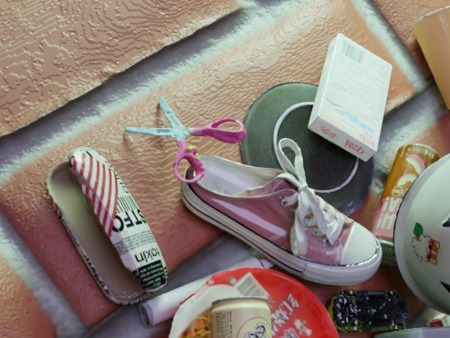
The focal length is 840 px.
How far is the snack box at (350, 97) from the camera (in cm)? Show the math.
Edge pixels: (364, 47), (339, 146)
Physical size ≈ 12.4 cm
Apparent size = √((364 − 339)² + (146 − 47)²) = 102 px
Depth = focal length × physical size / apparent size = 840 × 12.4 / 102 = 102.1 cm
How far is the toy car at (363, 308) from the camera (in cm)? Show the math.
Edge pixels: (328, 310), (408, 310)
Physical size ≈ 9.3 cm
Apparent size = 408 − 328 = 80 px
Depth = focal length × physical size / apparent size = 840 × 9.3 / 80 = 97.7 cm
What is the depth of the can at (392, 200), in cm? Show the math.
Edge pixels: (430, 146), (382, 263)
Physical size ≈ 15.1 cm
Apparent size = √((430 − 382)² + (263 − 146)²) = 126 px
Depth = focal length × physical size / apparent size = 840 × 15.1 / 126 = 100.7 cm
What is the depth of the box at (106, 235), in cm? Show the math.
Edge pixels: (69, 154), (152, 293)
Physical size ≈ 16.4 cm
Apparent size = √((152 − 69)² + (293 − 154)²) = 162 px
Depth = focal length × physical size / apparent size = 840 × 16.4 / 162 = 85.0 cm
